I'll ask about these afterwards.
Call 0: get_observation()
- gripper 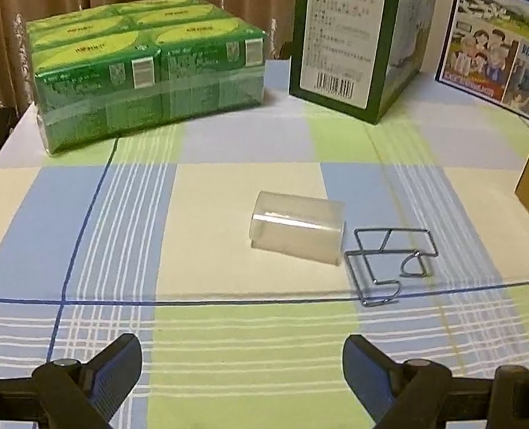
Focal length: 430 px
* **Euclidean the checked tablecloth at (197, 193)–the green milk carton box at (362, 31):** 266 millimeters
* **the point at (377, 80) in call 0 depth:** 483 millimeters
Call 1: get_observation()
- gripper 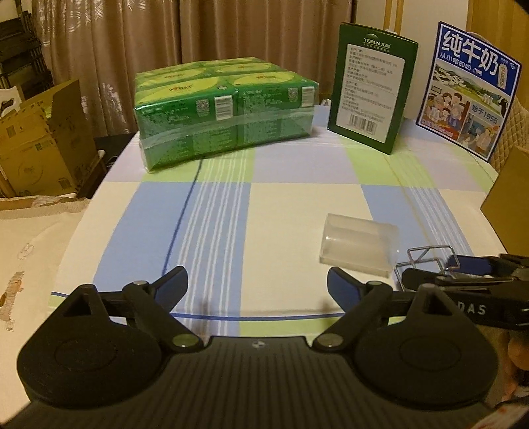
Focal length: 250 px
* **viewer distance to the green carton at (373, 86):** 321 millimeters
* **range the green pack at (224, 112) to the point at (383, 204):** 235 millimeters
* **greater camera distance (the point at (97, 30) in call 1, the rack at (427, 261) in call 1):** the point at (97, 30) in call 1
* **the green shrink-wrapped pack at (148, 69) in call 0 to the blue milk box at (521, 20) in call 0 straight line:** 538 millimeters
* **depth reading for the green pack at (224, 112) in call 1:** 302 millimeters
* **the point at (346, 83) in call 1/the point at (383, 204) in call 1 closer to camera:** the point at (383, 204) in call 1
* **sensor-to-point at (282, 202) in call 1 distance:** 283 millimeters
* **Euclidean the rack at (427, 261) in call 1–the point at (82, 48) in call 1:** 1687 millimeters
